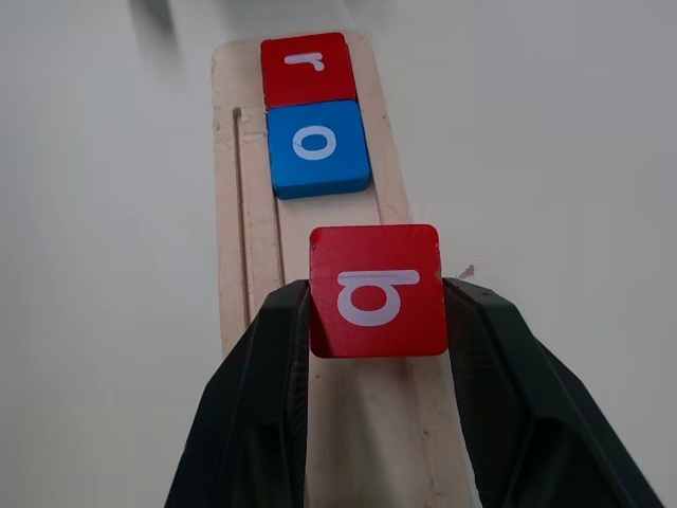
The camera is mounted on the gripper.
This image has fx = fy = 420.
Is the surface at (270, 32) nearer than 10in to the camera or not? yes
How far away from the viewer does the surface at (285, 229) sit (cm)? around 12.4cm
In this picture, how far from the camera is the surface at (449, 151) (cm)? around 13.8cm
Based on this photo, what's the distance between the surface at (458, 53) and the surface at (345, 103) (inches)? around 2.1in
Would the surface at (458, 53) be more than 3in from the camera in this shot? yes
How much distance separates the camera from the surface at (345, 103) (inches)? around 5.2in
